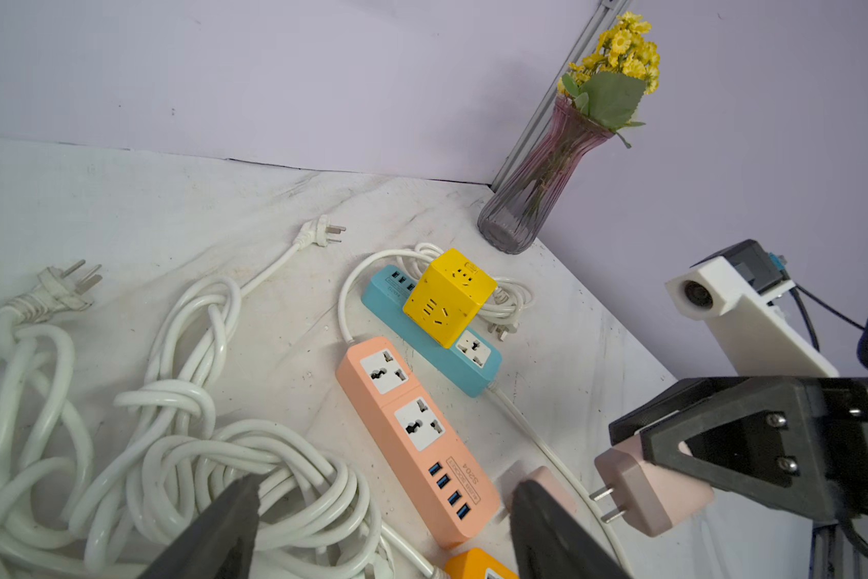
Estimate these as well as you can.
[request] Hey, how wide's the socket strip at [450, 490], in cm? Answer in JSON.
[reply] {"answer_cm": 5.7}
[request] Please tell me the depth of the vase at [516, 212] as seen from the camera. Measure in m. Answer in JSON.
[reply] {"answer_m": 0.578}
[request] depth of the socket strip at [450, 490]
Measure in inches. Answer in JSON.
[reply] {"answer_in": 9.8}
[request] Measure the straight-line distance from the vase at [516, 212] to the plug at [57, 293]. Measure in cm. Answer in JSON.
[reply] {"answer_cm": 57.2}
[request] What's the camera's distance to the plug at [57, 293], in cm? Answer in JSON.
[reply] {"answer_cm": 23.3}
